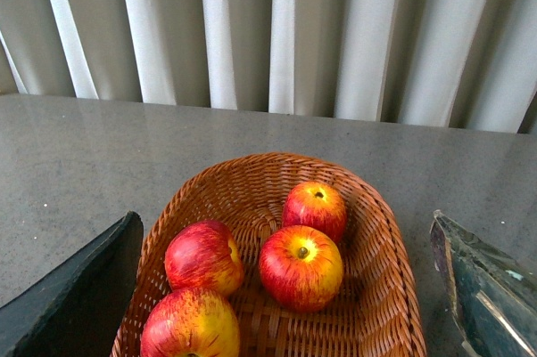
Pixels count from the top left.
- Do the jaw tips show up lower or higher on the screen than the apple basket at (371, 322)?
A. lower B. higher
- B
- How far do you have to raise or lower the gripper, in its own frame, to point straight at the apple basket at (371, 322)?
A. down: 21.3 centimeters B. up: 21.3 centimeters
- A
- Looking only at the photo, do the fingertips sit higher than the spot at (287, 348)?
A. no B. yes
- B
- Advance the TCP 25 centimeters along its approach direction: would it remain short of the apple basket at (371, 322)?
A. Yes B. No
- B
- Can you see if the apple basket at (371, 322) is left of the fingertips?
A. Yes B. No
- B
